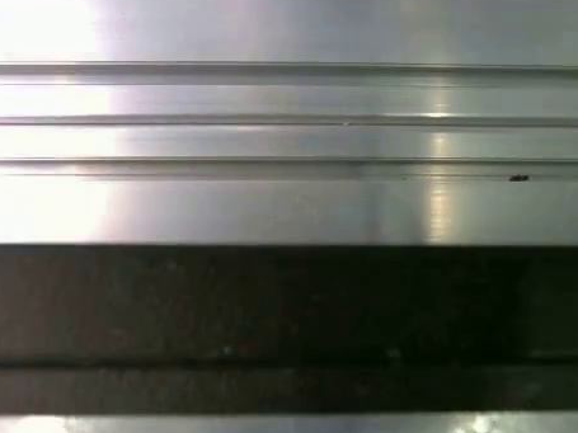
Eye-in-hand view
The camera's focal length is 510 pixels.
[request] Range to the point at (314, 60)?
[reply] That's 21.5 cm.
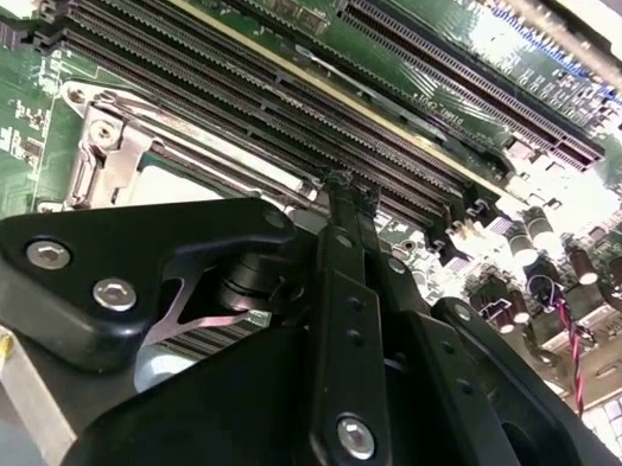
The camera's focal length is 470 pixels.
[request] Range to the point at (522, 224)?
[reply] That's 16.9 cm.
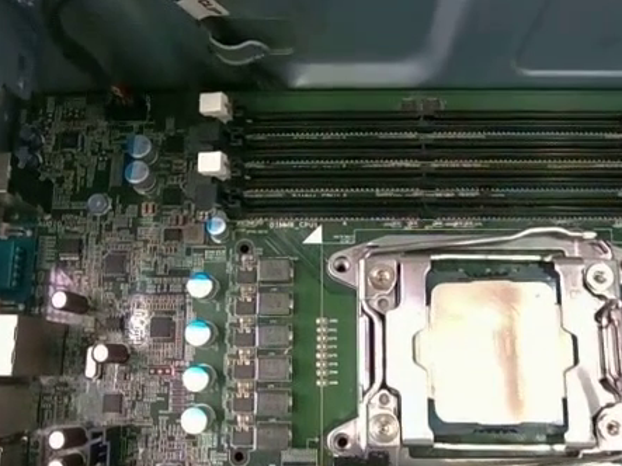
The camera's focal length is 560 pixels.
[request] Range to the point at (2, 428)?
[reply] That's 15.6 cm.
